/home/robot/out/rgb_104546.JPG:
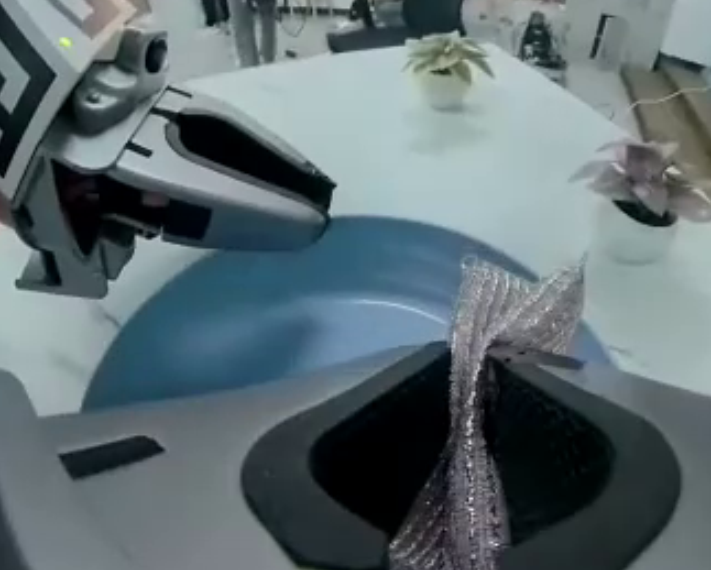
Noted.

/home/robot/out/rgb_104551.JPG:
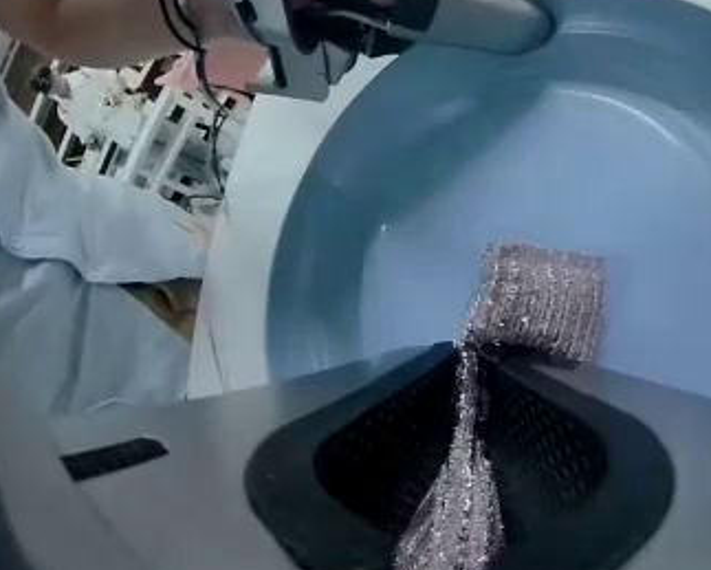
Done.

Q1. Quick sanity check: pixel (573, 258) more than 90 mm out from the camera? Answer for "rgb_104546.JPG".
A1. Yep

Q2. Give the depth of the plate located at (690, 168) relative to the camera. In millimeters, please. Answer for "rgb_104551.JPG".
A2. 75

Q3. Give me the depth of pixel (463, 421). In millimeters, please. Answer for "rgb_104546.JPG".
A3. 115

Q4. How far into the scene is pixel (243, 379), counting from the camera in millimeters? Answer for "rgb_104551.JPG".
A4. 285

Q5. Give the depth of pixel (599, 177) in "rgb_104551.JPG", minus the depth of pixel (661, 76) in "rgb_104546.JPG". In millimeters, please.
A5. -1379

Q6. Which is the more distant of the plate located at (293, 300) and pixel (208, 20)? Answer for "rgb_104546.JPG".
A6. pixel (208, 20)

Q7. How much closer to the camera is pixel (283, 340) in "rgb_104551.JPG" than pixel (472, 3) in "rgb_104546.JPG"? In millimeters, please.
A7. 1875

